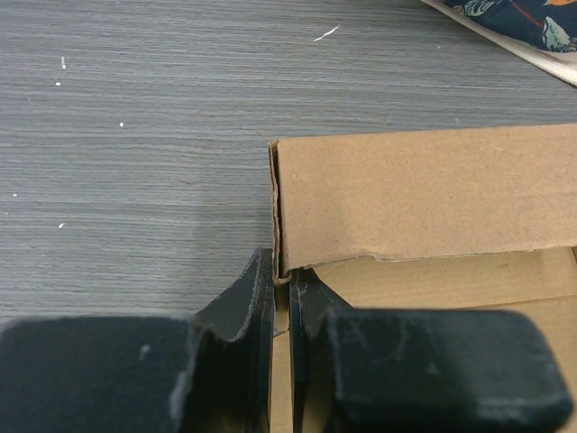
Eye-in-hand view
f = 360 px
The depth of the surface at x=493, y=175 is 0.11m.
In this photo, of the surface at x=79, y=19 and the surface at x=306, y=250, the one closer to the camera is the surface at x=306, y=250.
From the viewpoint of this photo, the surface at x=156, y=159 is 0.22m away.
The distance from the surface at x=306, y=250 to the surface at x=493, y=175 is 0.07m.
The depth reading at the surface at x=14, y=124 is 0.22m.
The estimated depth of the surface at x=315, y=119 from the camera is 0.23m.
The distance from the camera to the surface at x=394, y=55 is 0.26m.
